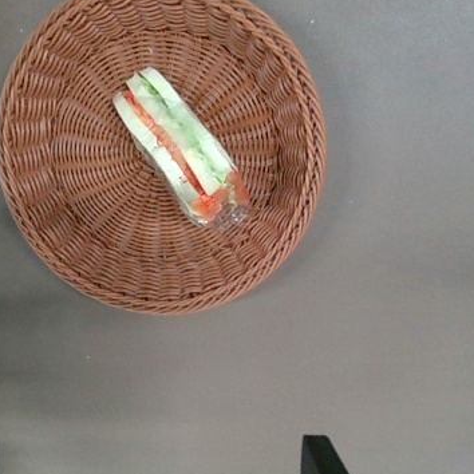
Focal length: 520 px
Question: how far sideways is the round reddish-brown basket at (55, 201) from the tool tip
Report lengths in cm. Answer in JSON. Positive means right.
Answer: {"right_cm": -12.0}

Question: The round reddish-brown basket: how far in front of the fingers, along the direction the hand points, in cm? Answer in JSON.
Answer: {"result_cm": 36.6}

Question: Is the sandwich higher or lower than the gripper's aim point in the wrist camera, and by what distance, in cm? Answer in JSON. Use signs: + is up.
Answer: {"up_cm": 10.0}

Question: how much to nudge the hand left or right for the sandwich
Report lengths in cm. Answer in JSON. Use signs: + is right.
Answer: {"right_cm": 0.6}

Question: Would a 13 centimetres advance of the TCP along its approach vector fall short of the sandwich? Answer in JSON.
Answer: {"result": true}

